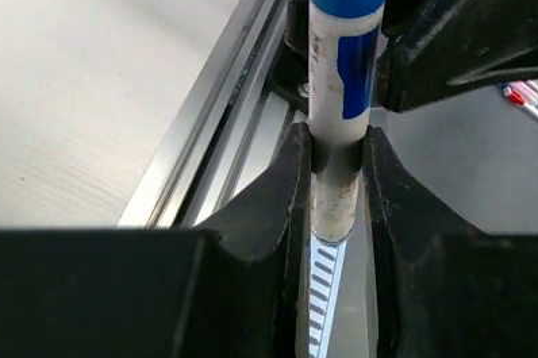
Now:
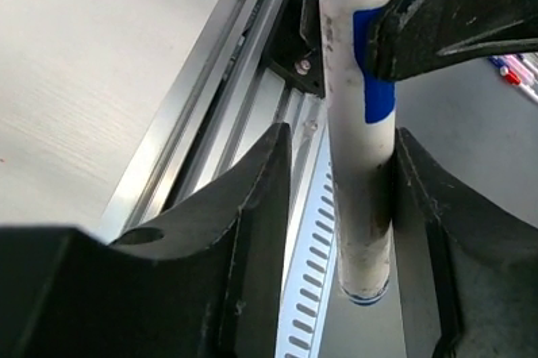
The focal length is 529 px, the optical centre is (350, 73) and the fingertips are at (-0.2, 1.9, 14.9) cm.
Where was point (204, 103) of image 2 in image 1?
[211, 126]
